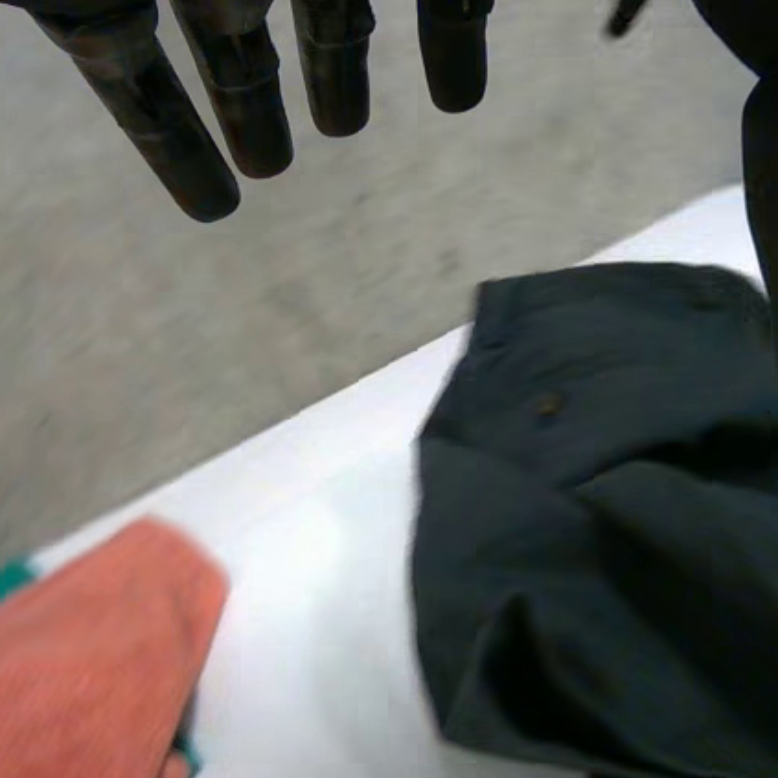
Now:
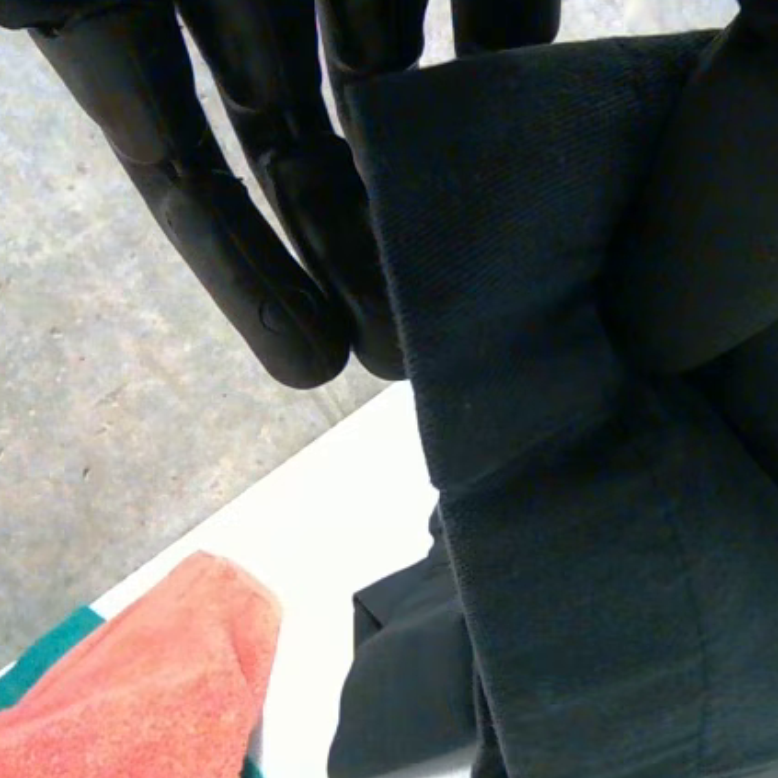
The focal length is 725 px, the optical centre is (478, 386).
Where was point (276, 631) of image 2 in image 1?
[221, 606]
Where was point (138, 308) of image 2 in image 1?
[118, 269]
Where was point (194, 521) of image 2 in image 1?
[143, 488]
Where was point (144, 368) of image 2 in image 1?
[113, 330]
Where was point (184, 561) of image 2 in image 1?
[129, 527]
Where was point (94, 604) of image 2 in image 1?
[31, 559]
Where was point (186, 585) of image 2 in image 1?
[130, 551]
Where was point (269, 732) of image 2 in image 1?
[202, 705]
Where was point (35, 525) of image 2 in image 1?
out of view
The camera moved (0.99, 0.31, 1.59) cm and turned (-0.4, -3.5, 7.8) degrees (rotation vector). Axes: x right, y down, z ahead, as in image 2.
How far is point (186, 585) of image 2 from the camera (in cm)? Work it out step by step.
Match in image 1: (130, 551)
Lens distortion: small
Corrected for the turn = (130, 551) rotated by (0.4, 3.5, -7.8) degrees = (208, 583)
Disparity in x = 208 - 186 = 22 px
Pixels from centre = 208 - 478 = -270 px
Depth = (focal length · move right - pixels from centre · move ahead) / disparity = (725 · 0.99 - (-270) · 1.59) / 22 = (717.75 - (-429.3)) / 22 = 1147.05 / 22 = 52.1 cm
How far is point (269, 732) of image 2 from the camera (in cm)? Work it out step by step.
Match in image 1: (202, 705)
Lens distortion: small
Corrected for the turn = (202, 705) rotated by (0.4, 3.5, -7.8) degrees = (296, 724)
Disparity in x = 296 - 269 = 27 px
Pixels from centre = 296 - 478 = -182 px
Depth = (focal length · move right - pixels from centre · move ahead) / disparity = (725 · 0.99 - (-182) · 1.59) / 27 = (717.75 - (-289.38)) / 27 = 1007.13 / 27 = 37.3 cm
